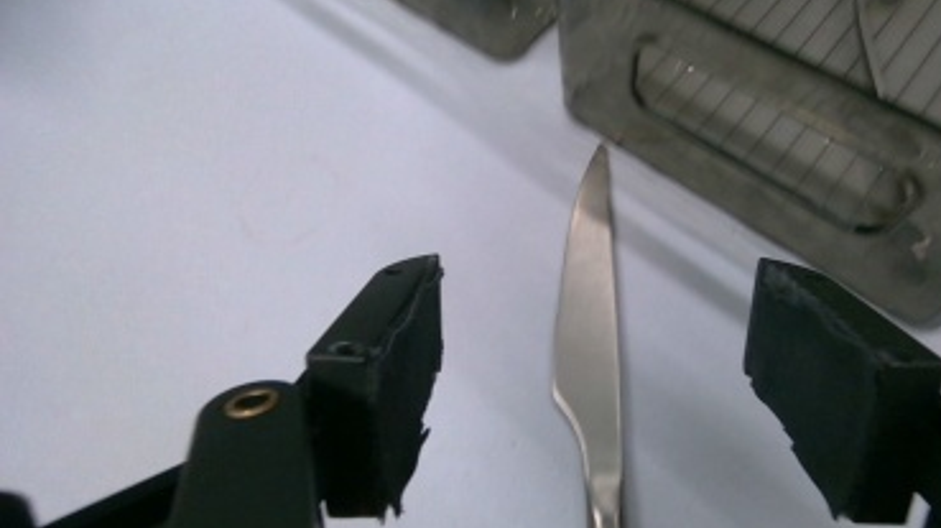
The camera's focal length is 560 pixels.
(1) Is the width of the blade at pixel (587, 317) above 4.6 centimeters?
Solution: nope
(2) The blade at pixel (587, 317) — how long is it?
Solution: about 10.0 centimeters
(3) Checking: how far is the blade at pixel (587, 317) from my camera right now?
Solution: about 18.2 centimeters
